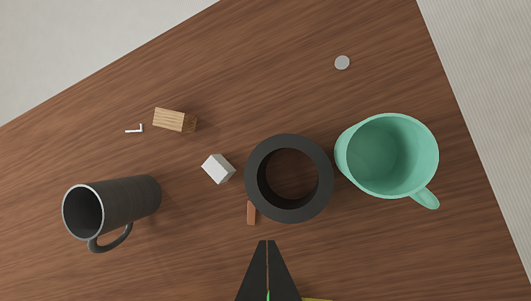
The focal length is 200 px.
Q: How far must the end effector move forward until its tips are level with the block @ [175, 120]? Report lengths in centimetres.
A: Approximately 17.1 cm.
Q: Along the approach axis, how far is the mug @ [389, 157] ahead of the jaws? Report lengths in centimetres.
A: Around 11.9 cm to go.
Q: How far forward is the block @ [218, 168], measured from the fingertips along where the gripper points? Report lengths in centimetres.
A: 14.4 cm ahead.
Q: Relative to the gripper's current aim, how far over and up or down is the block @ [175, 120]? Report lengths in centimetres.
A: Needs 13.5 cm left and 7.9 cm up to point at the block @ [175, 120].
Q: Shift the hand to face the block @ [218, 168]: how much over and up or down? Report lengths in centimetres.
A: That's 6.7 cm left and 1.3 cm up.
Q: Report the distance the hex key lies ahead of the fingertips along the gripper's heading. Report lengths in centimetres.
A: 22.1 cm forward.
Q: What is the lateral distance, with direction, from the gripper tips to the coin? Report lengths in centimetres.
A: Roughly 10.3 cm right.
